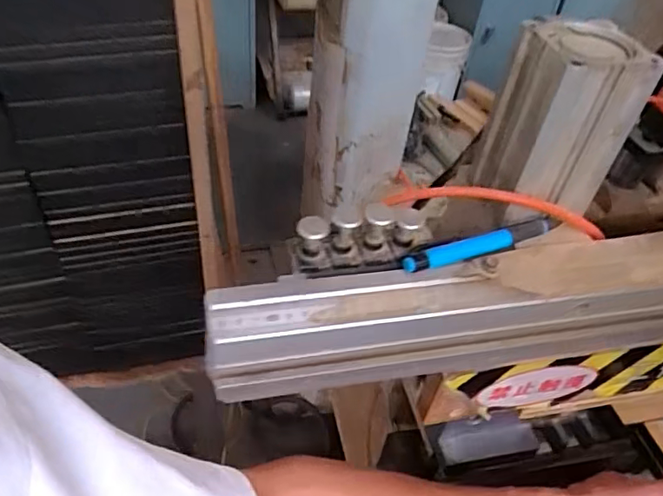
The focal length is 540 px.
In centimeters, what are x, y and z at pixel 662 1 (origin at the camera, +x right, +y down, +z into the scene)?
(67.0, -50.1, 113.3)

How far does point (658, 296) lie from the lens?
15.42 inches

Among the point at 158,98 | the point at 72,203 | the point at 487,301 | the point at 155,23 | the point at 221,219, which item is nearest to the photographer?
the point at 487,301

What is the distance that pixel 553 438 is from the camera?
0.605 metres

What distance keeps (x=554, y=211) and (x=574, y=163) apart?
1.42 inches

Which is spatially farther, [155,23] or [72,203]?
[72,203]

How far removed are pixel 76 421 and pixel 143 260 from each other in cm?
56.1

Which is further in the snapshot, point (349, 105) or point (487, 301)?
point (349, 105)

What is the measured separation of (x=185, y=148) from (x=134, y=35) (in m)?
0.154

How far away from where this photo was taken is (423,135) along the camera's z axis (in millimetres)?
1077

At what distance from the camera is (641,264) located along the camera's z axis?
0.376 m

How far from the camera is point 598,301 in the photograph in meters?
0.380

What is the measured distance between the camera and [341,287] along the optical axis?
1.106 ft

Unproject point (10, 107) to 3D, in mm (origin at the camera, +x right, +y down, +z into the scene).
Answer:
(-350, -154, 575)

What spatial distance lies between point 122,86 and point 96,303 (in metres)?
0.363

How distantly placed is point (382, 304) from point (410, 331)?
1.10 inches

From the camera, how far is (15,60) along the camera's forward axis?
0.542 m

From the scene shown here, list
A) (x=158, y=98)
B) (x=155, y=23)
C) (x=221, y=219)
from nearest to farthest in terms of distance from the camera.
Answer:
(x=155, y=23) < (x=158, y=98) < (x=221, y=219)

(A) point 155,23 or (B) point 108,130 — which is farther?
(B) point 108,130

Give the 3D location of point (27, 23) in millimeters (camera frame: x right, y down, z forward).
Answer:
(-299, -220, 518)

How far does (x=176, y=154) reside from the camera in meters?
0.673

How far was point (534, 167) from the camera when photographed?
35.5 cm

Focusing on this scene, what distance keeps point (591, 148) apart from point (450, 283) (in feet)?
0.408
